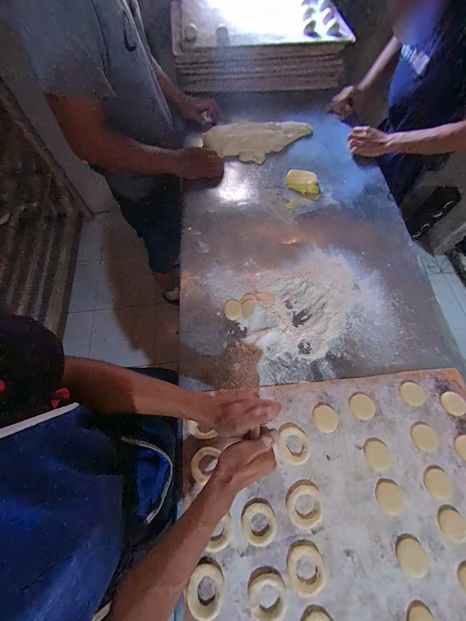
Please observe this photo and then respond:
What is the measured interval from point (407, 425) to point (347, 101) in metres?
1.094

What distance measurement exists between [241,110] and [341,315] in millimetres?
1047

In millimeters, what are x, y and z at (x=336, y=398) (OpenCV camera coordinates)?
(217, 182, 495)

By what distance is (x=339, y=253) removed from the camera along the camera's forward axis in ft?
2.103

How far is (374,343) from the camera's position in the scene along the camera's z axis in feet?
1.817

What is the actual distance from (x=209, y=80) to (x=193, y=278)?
0.902 metres

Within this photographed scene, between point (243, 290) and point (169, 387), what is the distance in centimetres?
29.8

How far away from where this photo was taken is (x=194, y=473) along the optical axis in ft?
1.397

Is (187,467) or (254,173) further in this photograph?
(254,173)

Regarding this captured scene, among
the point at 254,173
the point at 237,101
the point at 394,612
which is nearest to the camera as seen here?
the point at 394,612

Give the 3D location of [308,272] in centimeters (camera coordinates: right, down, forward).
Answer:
(19.1, -9.6, 60.3)

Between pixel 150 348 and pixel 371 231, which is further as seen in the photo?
pixel 371 231

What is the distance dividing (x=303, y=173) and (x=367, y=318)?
1.577 ft

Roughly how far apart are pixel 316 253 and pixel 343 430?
424mm

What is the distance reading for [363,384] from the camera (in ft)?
1.666

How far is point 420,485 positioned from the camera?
1.411 feet

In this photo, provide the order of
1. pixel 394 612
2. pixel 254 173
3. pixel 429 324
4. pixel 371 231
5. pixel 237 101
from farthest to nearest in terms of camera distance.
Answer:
pixel 237 101 → pixel 254 173 → pixel 371 231 → pixel 429 324 → pixel 394 612

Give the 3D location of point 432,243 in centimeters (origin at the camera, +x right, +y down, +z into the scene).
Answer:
(143.2, -48.1, 170.5)

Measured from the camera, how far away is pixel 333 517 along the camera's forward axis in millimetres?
413

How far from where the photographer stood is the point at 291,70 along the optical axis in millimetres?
968

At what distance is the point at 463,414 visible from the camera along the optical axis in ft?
1.577

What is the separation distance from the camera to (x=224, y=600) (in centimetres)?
36.6

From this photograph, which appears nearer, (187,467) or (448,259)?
(187,467)
